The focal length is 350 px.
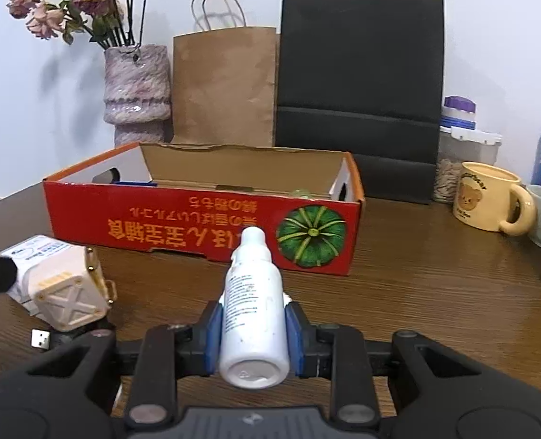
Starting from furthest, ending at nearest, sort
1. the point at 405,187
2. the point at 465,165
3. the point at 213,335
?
the point at 405,187, the point at 465,165, the point at 213,335

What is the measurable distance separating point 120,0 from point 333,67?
0.44 metres

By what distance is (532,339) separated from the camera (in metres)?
0.22

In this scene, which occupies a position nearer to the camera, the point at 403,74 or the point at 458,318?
the point at 458,318

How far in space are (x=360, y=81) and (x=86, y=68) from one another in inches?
24.90

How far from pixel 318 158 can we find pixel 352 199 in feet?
0.62

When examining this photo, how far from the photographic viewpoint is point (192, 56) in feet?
1.96

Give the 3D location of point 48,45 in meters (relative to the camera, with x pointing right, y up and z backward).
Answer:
(-0.574, 0.461, -0.710)

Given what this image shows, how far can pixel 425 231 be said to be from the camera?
1.374ft

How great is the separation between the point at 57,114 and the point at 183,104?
416 millimetres

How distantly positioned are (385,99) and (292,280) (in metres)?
0.33

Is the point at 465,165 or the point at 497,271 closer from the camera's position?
the point at 497,271

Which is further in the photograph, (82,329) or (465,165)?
(465,165)

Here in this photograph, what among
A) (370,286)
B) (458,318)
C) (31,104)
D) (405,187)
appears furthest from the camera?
(31,104)

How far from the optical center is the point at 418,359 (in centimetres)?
7.7

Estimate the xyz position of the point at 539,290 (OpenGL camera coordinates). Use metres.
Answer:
(0.283, -0.072, -0.286)

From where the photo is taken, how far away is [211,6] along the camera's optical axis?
0.60m

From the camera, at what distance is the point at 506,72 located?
0.51 m

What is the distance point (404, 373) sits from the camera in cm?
7.6

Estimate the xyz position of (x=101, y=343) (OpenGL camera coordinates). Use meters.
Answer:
(-0.044, -0.032, -0.080)

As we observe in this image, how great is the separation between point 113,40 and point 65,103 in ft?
1.00

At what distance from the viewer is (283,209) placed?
29.6 centimetres

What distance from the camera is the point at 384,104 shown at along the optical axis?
48.9 centimetres
